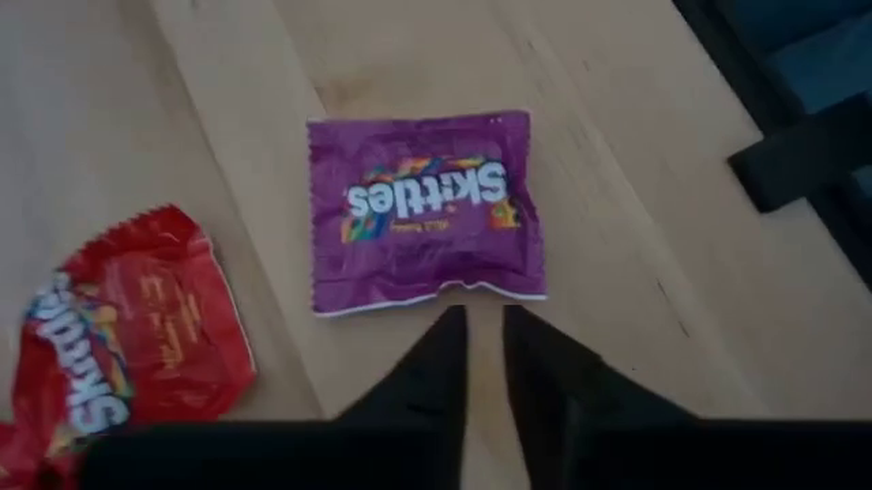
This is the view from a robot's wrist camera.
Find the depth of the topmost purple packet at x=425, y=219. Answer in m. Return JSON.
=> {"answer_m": 0.15}
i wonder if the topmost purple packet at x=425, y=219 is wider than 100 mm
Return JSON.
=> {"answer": false}
